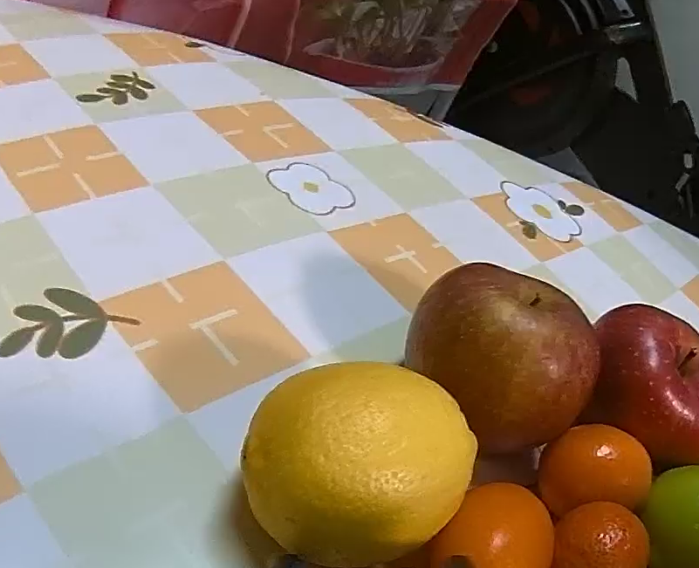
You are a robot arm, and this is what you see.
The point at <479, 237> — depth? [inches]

Around 13.3 inches

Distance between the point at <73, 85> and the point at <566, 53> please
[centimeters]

Around 113.9 centimeters

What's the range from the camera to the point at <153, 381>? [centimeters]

Around 20.2 centimeters

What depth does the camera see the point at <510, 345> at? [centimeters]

Around 19.5 centimeters

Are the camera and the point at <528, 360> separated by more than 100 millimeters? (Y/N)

Y

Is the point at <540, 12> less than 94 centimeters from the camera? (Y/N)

N

